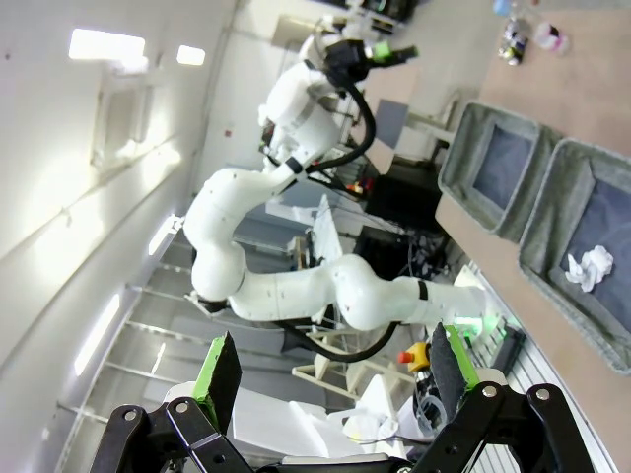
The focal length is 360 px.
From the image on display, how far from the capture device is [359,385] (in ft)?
7.992

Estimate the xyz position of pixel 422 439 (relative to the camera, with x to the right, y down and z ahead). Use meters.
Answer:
(0.314, 0.565, 0.924)

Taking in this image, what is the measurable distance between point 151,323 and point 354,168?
2.662 metres

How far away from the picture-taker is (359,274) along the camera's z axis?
0.807 metres

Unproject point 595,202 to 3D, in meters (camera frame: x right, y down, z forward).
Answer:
(0.426, -0.067, 0.428)

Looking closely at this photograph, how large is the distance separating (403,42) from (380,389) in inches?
178.29

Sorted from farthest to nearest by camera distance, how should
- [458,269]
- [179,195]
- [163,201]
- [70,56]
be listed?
[179,195] → [163,201] → [458,269] → [70,56]

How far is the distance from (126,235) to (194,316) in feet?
3.837

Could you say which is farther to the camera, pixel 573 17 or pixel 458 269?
pixel 458 269

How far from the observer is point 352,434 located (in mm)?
1069

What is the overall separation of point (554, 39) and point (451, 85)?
258.4 centimetres

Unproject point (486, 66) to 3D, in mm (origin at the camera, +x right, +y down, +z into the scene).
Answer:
(1252, -1314, 2208)

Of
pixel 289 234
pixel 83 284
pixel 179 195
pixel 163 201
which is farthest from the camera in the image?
pixel 289 234

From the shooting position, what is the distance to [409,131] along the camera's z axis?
3.105m

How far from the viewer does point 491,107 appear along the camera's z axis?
0.637 m

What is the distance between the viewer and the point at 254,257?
540.7 cm

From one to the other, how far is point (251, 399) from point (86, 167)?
2051 mm

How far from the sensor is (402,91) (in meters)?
1.788

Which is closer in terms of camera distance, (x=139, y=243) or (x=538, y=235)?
(x=538, y=235)

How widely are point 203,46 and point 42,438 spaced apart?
4917 millimetres

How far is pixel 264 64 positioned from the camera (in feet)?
18.403

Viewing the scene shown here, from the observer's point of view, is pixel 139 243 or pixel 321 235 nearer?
pixel 321 235

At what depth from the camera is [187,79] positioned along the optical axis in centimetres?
415.1
